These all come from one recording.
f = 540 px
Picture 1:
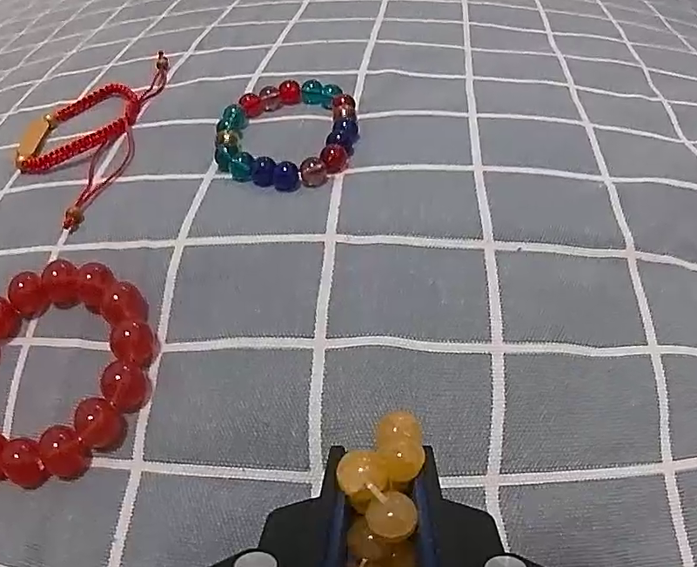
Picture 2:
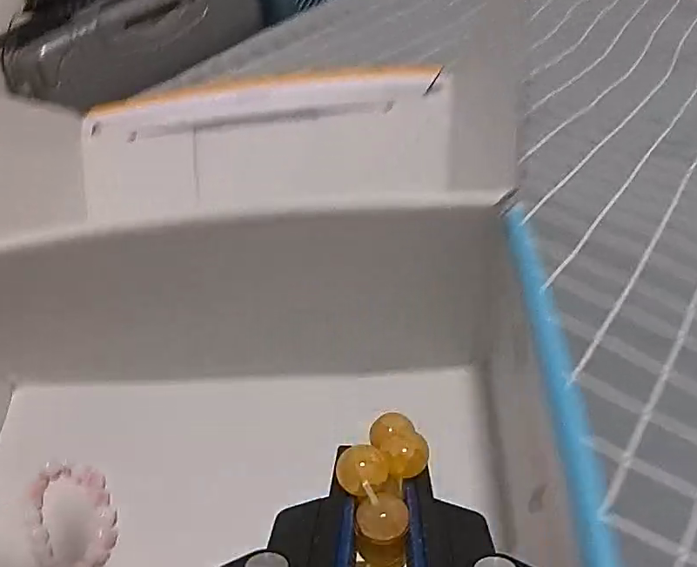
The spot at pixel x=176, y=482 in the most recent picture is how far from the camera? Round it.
Approximately 11 inches.

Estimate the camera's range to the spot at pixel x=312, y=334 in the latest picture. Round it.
Approximately 11 inches.

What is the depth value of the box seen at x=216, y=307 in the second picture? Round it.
Approximately 11 inches.

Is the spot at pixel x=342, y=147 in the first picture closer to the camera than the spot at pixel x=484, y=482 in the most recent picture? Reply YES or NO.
YES.

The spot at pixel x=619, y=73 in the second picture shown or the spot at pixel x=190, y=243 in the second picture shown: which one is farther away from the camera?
The spot at pixel x=619, y=73 in the second picture shown.

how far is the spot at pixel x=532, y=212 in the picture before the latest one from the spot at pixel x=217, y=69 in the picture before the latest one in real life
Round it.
Approximately 7 inches.

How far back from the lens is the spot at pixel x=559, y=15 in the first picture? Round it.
Approximately 12 inches.

